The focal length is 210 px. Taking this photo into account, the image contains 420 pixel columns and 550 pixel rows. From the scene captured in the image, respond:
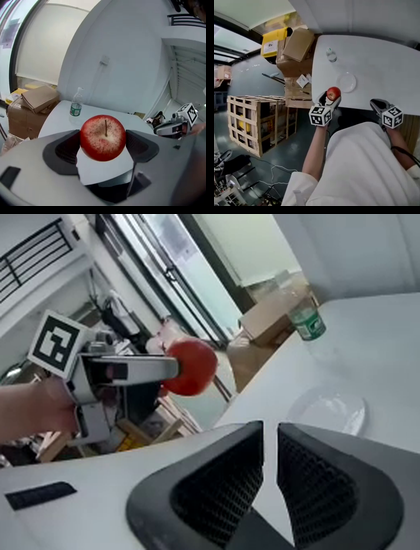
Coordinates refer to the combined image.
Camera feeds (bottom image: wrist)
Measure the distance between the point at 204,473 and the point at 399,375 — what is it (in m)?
0.376

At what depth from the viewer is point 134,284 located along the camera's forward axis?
3.472 meters

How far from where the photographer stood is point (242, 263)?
4.134 ft

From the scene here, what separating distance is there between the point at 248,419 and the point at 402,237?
60.4cm

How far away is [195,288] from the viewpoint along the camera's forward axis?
6.609 ft

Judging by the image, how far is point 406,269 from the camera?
0.364 metres

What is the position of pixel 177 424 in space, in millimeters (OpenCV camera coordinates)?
(-140, 179, 976)

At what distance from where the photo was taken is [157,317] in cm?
373.8

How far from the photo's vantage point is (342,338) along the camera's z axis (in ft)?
1.454

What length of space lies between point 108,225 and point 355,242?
10.286 feet

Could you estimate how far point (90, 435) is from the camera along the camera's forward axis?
26.8 centimetres

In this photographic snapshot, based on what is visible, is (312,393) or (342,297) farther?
(342,297)

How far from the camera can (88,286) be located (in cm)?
394.1

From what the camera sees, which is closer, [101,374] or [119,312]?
[101,374]

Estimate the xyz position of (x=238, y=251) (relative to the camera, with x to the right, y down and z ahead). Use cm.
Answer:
(15.0, -82.2, 120.2)

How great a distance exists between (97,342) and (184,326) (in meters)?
2.873

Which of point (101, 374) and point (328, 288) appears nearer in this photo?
point (101, 374)

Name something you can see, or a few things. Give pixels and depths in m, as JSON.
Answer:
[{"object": "small disc", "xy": [328, 410], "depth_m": 0.348}]
